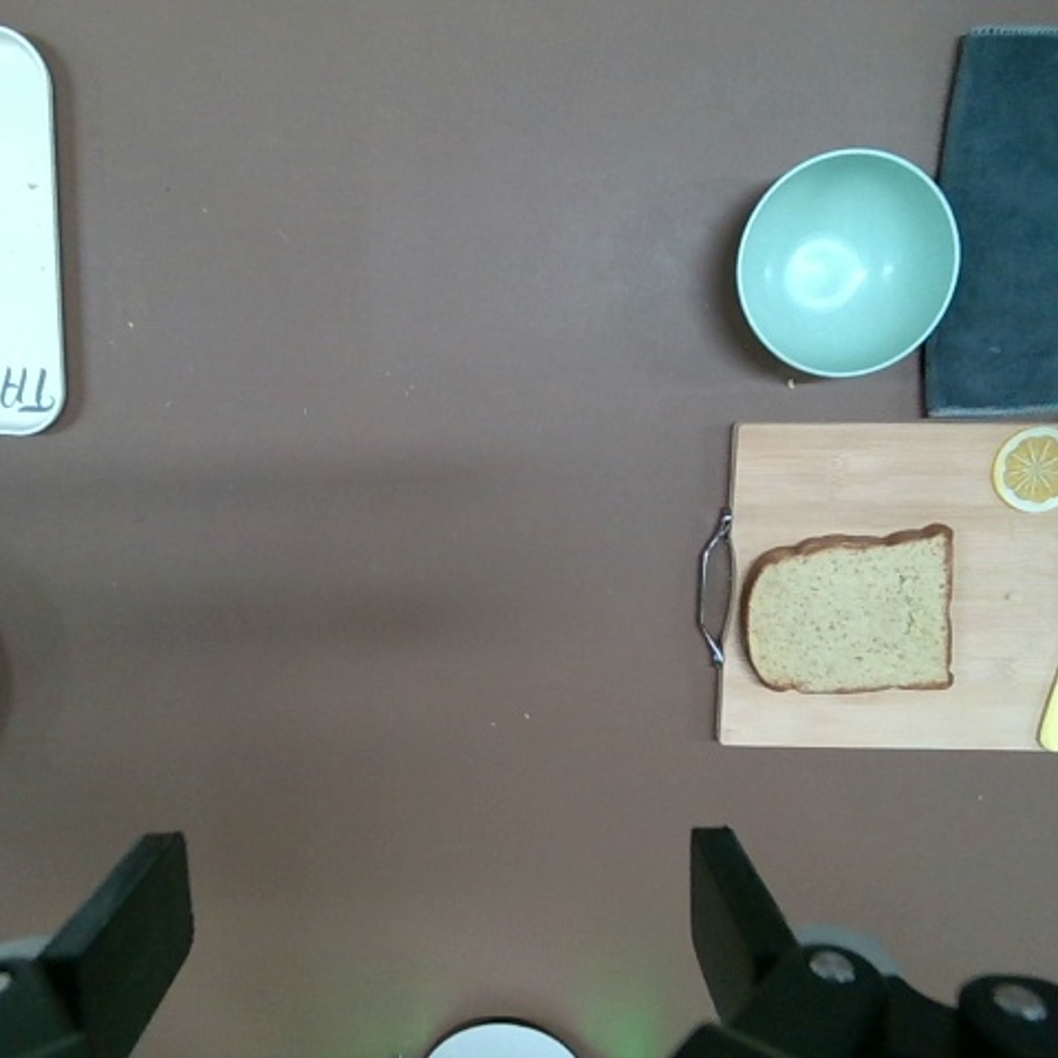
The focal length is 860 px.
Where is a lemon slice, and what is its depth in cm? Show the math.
Location: (1039, 468)
Edge pixels: (1038, 428), (1038, 512)
Size in the image = 512 - 428 = 84 px
Actual size ~ 5.7 cm
Depth = focal length * actual size / size in the image = 860 * 5.7 / 84 = 58.4 cm
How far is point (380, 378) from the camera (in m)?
0.591
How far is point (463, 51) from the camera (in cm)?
54.5
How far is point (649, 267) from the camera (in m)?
0.568
